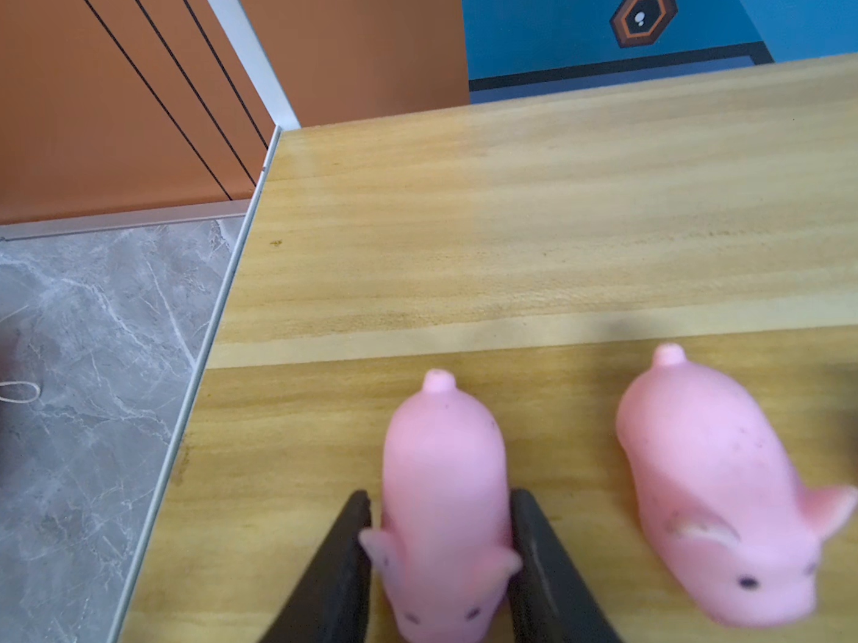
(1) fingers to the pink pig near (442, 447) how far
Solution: 21 mm
